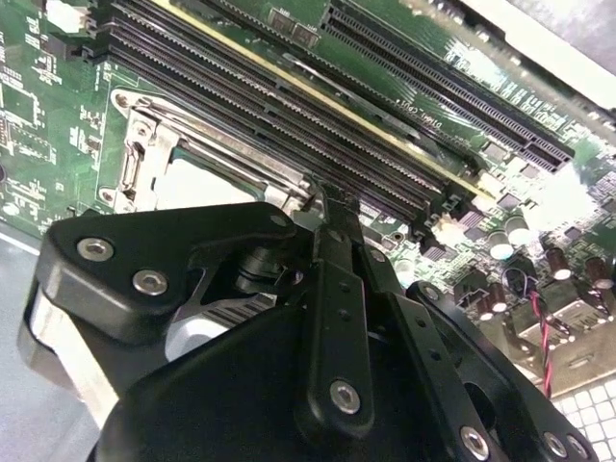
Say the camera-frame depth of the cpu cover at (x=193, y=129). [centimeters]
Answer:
15.0 cm from the camera.
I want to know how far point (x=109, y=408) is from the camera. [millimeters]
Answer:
Point (x=109, y=408) sits about 61 mm away.
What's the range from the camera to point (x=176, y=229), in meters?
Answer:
0.086 m from the camera.
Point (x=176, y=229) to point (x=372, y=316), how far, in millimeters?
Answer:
About 56 mm.
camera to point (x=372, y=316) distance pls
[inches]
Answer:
Looks like 4.1 in.
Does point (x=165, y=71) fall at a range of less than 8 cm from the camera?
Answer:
No.
